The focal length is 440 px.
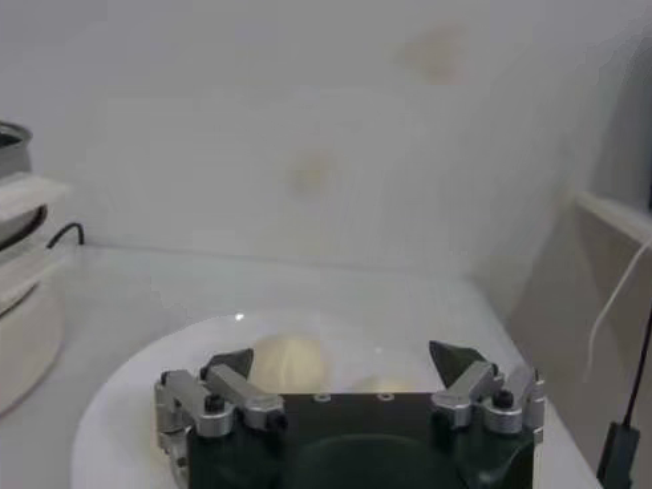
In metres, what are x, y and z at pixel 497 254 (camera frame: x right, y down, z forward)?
(0.270, 0.016, 0.690)

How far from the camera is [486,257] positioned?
2.267 feet

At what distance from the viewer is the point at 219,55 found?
1.905 feet

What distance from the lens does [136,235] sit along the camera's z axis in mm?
668

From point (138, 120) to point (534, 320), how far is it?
2.273 feet

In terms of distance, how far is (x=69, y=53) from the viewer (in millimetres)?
576

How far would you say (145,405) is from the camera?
0.404 metres

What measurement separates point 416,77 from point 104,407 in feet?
1.753

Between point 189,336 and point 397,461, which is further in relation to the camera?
point 189,336

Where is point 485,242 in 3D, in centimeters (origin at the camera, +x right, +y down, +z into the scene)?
(24.9, -0.3, 68.3)

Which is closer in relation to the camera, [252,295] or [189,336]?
[189,336]

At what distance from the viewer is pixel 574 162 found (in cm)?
64.1

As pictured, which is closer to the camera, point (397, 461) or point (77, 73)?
point (397, 461)

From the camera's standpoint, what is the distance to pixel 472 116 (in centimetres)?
61.5

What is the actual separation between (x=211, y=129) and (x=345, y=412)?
53.7 centimetres

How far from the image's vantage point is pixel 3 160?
34.6cm

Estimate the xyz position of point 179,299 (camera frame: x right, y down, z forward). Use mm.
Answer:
(-203, 77, 605)

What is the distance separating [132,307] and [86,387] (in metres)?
0.155

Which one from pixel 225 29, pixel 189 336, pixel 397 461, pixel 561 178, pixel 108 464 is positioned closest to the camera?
pixel 397 461

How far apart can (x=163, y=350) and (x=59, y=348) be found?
4.97 inches

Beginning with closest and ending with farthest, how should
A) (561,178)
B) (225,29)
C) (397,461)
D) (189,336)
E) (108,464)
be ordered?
(397,461) → (108,464) → (189,336) → (225,29) → (561,178)

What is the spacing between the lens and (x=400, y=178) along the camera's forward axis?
64.5 centimetres

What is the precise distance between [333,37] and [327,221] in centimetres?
25.2
